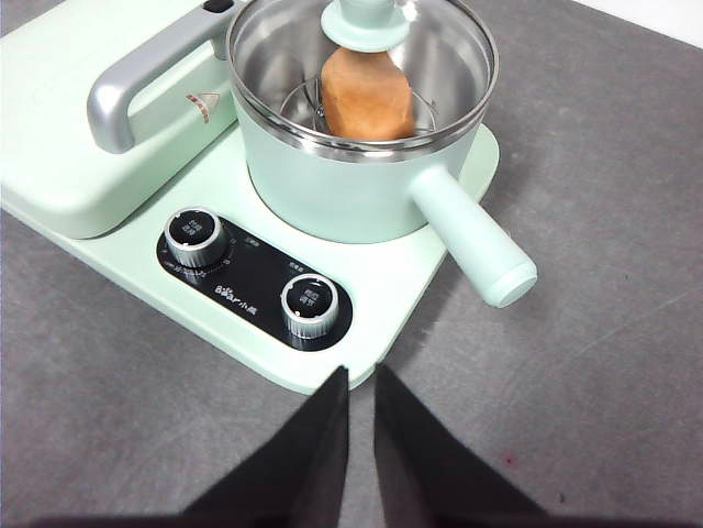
Query: Distance from camera: which is greater, the steamer near (x=363, y=177) or the spot at (x=283, y=436)?
[A] the steamer near (x=363, y=177)
[B] the spot at (x=283, y=436)
Result: [A] the steamer near (x=363, y=177)
Query: Note to self: check how much farther the table near (x=593, y=331) is from the camera than the potato near (x=365, y=96).
[A] 8.4 cm
[B] 3.9 cm
[C] 1.8 cm
Result: [A] 8.4 cm
Query: please estimate depth for the spot at (x=524, y=421)
[A] 9.5 cm
[B] 33.1 cm
[C] 17.7 cm
Result: [B] 33.1 cm
